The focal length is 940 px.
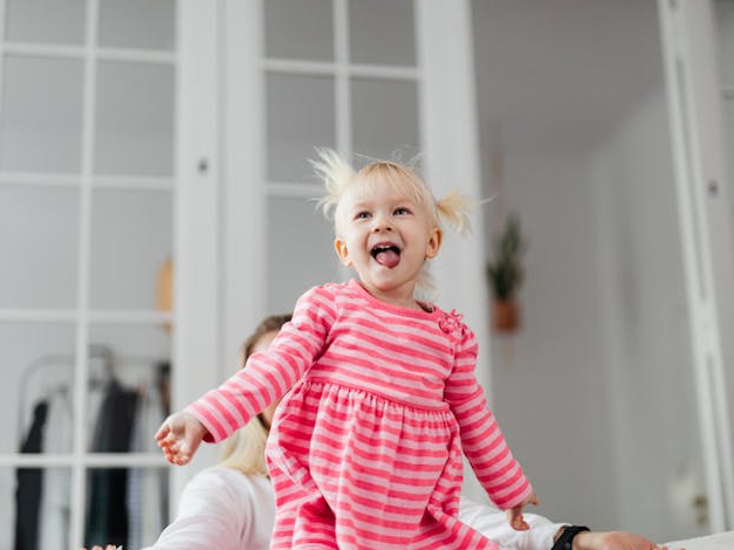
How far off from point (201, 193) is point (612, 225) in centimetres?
299

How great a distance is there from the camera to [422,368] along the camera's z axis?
1.24 metres

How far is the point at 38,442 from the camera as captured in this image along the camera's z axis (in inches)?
91.8

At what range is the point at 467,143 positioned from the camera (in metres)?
2.62

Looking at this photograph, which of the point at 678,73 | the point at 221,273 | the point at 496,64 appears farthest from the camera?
the point at 496,64

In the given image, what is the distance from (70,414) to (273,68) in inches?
42.2

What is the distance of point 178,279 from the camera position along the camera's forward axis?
7.95ft

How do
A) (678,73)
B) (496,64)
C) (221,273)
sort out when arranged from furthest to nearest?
(496,64)
(678,73)
(221,273)

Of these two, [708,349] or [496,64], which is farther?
[496,64]

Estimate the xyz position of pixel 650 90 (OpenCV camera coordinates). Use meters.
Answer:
(1.36, -0.88, 4.47)

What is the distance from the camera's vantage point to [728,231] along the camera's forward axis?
2.75 metres

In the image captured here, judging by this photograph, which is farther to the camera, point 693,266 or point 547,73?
point 547,73

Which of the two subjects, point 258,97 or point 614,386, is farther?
point 614,386

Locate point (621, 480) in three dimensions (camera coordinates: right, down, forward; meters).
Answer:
(1.30, 1.05, 4.76)

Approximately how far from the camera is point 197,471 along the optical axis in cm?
232

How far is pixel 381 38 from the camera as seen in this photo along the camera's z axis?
2.73m

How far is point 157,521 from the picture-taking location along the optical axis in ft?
7.81

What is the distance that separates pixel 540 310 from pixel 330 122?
256 cm

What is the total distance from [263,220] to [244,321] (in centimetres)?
28

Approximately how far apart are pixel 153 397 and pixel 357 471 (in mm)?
1344

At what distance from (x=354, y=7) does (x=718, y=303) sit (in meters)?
1.36

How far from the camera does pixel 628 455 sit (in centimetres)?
472

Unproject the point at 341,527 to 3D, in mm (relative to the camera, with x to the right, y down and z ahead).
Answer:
(-31, 308, 1149)
